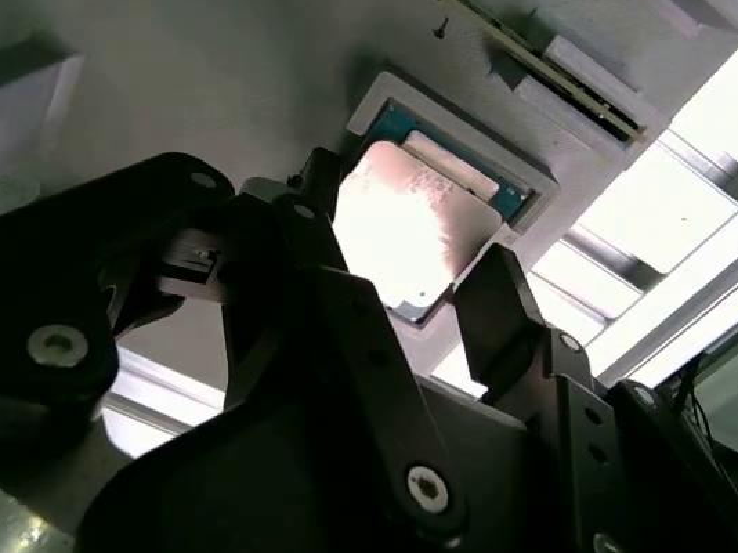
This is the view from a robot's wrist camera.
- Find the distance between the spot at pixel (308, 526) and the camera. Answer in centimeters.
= 6.4
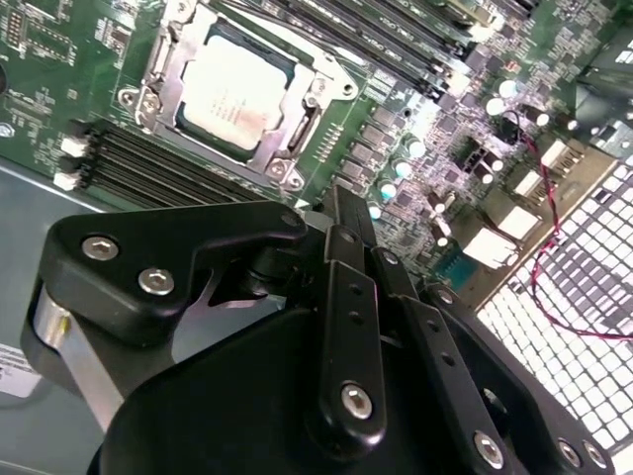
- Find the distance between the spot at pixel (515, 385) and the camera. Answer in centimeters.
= 9.5
